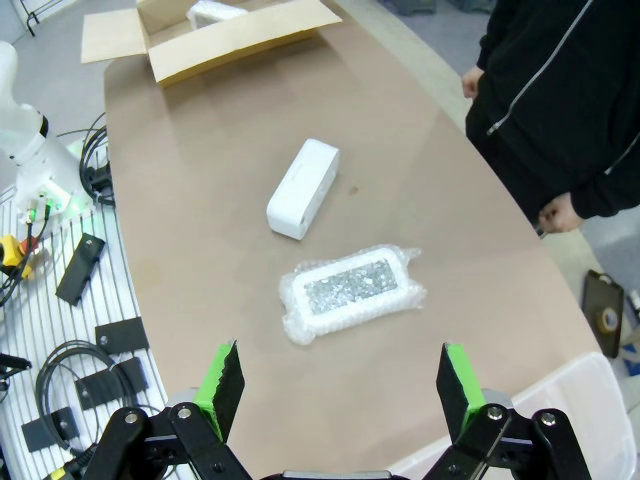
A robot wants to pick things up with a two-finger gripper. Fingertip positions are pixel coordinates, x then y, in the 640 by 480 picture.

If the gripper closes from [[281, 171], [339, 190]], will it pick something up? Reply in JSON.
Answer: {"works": true}

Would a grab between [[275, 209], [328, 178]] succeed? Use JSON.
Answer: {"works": false, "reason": "too_narrow"}

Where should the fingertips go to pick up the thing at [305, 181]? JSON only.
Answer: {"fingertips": [[275, 182], [335, 197]]}

